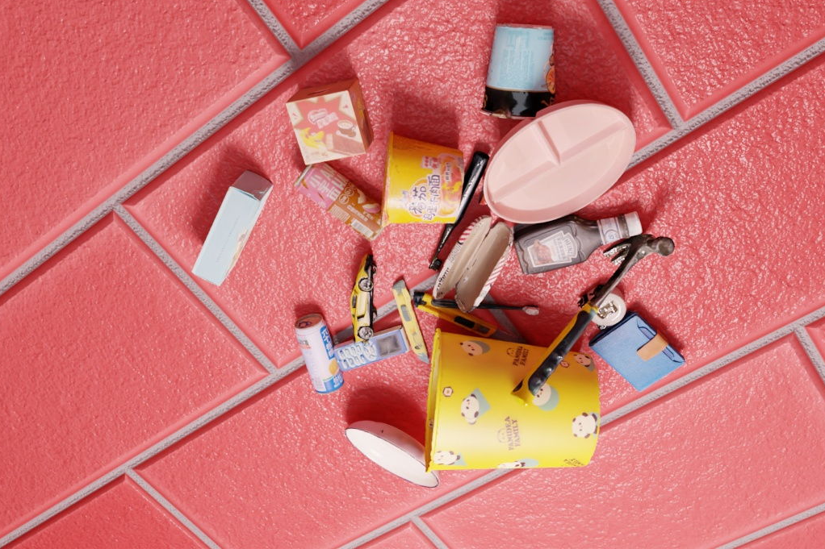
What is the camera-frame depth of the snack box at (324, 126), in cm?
106.8
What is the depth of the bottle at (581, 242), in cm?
115.1
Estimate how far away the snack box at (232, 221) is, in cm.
115.4
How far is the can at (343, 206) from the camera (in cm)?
113.2
